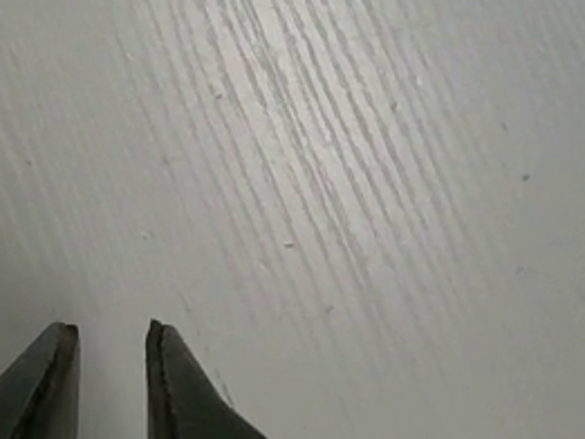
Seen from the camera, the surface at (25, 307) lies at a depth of 8 in.
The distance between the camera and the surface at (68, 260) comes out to 8 in.
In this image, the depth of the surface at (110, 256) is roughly 8 in.
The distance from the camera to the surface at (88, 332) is 8 in.
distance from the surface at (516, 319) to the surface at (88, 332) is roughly 4 in
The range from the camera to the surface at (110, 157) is 8 in.
